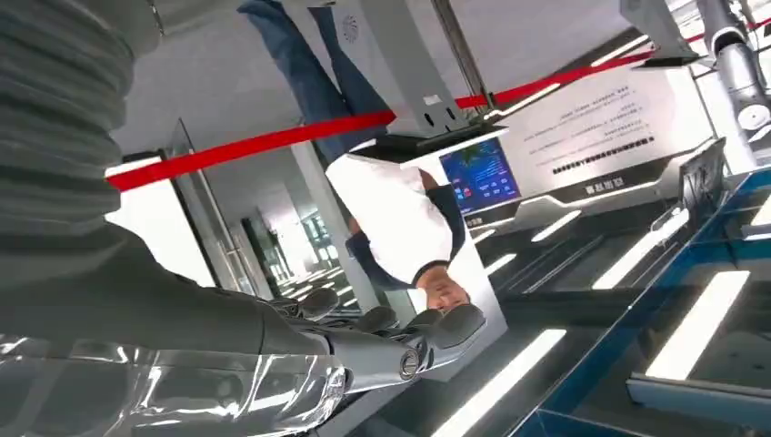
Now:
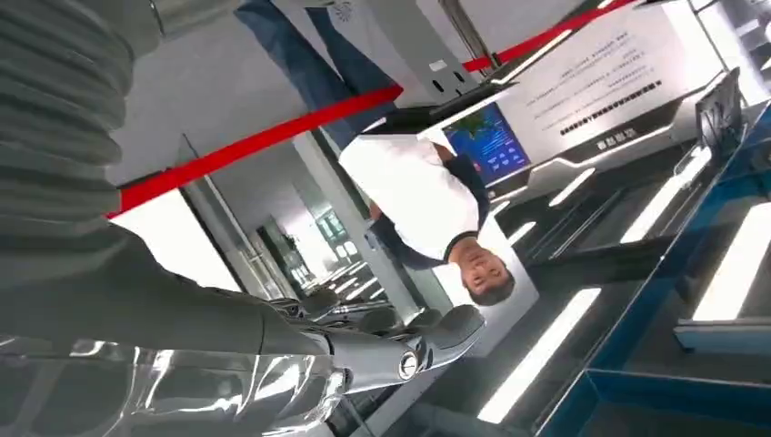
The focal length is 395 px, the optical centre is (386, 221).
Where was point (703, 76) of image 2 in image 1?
[692, 139]
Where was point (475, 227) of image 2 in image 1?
[446, 256]
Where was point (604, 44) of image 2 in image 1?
[605, 94]
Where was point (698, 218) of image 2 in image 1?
[668, 276]
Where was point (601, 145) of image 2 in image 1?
[589, 189]
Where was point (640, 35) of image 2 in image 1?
[640, 92]
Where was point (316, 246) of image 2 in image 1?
[299, 245]
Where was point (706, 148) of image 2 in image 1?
[685, 210]
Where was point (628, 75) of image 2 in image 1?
[624, 126]
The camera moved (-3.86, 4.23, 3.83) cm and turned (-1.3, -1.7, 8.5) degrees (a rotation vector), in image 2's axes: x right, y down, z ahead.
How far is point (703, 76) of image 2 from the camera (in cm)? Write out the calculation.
In image 1: (692, 139)
Lens distortion: small
Corrected for the turn = (692, 139) rotated by (1.3, 1.7, -8.5) degrees = (696, 81)
Shift in x = 696 - 703 = -7 px, too small to triangulate
Depth ≈ 520.8 cm
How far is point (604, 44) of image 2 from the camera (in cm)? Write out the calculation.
In image 1: (605, 94)
Lens distortion: small
Corrected for the turn = (605, 94) rotated by (1.3, 1.7, -8.5) degrees = (600, 49)
Shift in y = 49 - 44 = 5 px, too small to triangulate
Depth ≈ 547.5 cm
